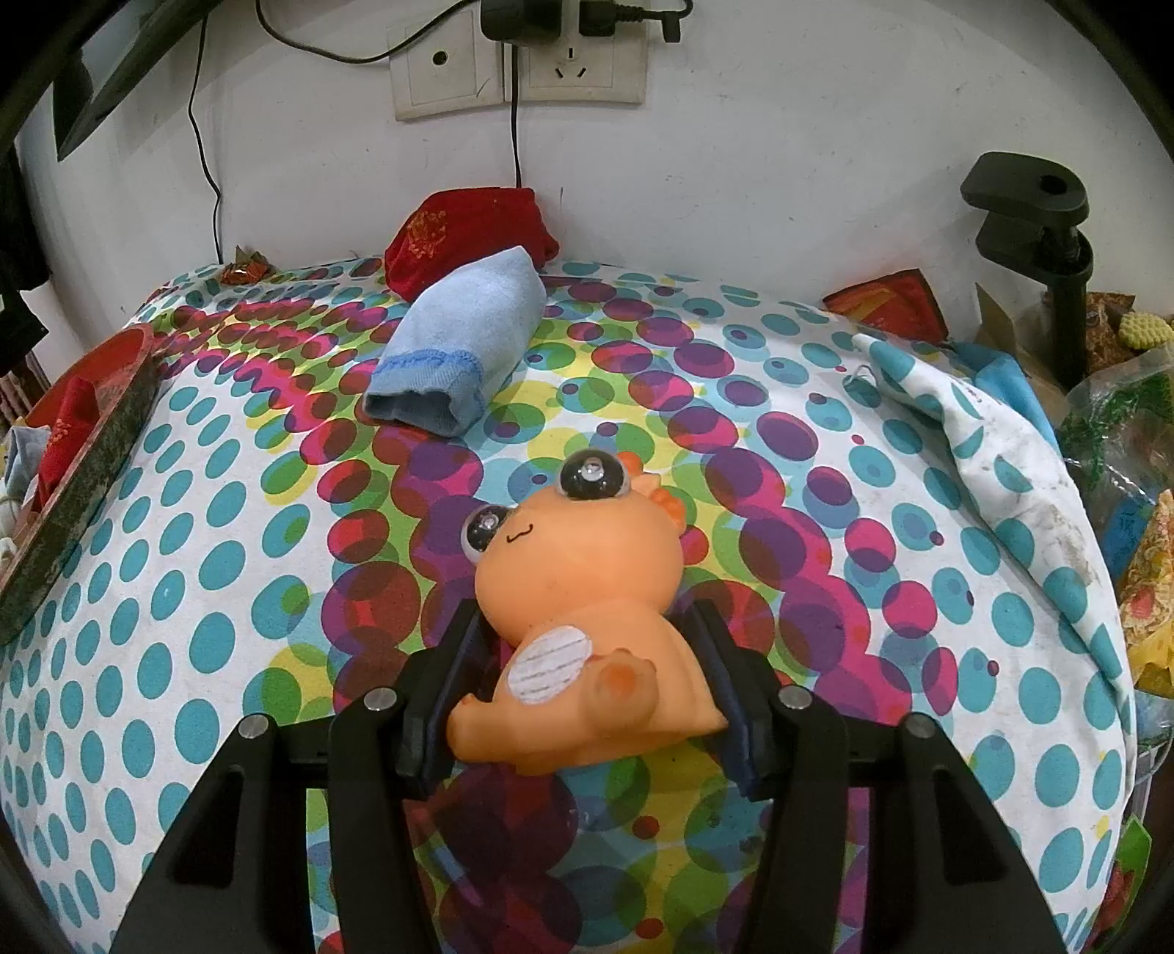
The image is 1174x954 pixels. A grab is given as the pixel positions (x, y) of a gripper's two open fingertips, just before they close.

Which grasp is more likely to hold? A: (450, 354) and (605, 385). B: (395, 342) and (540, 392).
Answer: B

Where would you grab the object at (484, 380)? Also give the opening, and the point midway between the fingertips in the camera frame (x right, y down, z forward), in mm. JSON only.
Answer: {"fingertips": [[378, 357], [541, 381]], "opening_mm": 87, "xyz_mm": [-59, -58, 187]}

